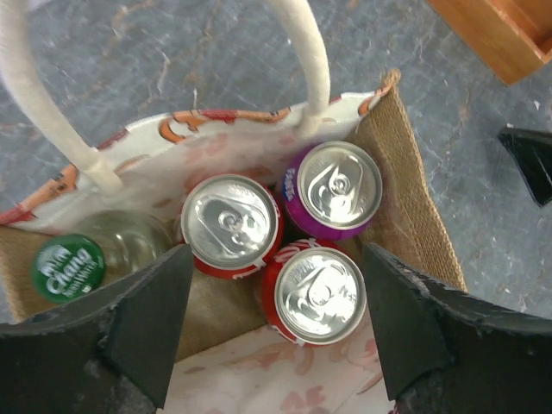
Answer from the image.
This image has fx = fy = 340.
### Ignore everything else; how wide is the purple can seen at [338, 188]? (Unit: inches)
2.4 inches

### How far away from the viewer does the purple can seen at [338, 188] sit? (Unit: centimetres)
20.3 centimetres

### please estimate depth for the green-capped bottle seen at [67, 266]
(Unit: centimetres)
12.4 centimetres

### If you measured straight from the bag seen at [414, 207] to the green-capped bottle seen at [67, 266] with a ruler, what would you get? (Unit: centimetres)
16.8 centimetres

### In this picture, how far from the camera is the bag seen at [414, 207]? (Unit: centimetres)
18.7 centimetres

